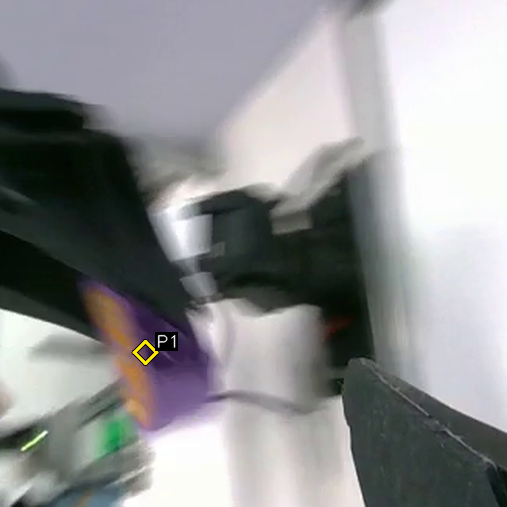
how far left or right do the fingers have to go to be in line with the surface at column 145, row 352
1.0 cm left or so.

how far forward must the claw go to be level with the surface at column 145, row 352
4.6 cm more.

